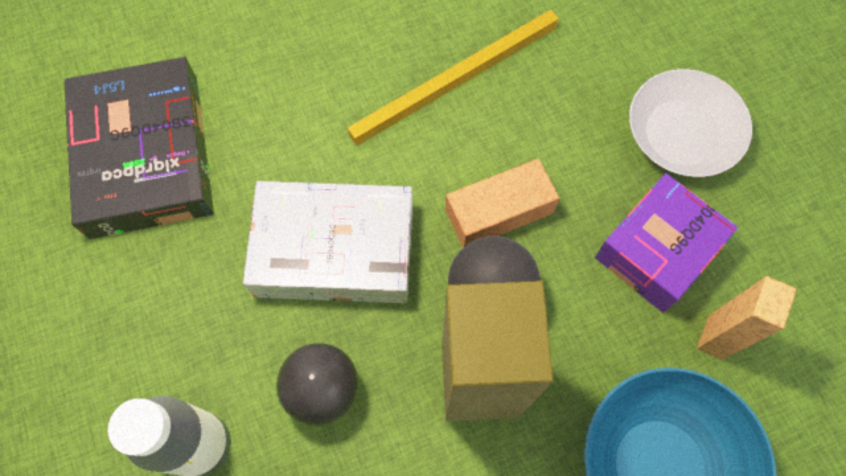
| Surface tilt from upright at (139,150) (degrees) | 90° |
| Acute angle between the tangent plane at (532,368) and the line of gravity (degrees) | 90° |
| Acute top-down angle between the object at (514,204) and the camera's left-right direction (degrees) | 23° |
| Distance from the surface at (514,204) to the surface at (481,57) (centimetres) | 14.4 cm |
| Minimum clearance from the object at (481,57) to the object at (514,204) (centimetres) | 8.8 cm |
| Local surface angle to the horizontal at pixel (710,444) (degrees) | 39° |
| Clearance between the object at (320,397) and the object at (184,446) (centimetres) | 4.4 cm |
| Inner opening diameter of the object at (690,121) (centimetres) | 9.4 cm |
